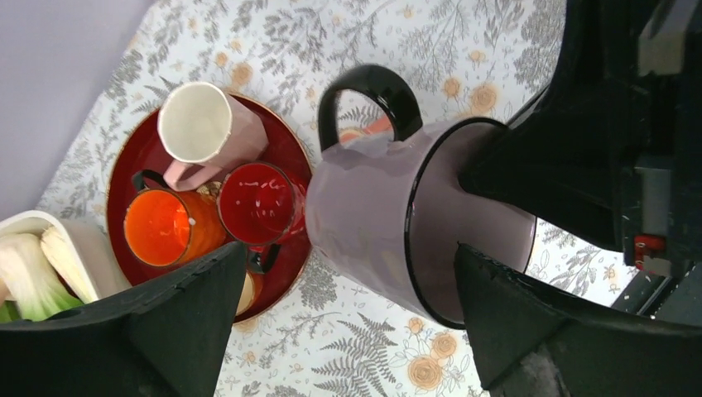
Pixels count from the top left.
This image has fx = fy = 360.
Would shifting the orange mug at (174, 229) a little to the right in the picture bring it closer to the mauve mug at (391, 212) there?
Yes

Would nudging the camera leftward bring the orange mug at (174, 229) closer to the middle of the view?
Yes

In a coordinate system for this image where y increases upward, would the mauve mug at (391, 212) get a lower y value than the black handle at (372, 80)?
Yes

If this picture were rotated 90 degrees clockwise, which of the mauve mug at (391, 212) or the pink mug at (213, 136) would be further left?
The mauve mug

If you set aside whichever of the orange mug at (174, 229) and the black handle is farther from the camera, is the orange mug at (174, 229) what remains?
No

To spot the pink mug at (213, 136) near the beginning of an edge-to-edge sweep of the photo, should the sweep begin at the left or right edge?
Left

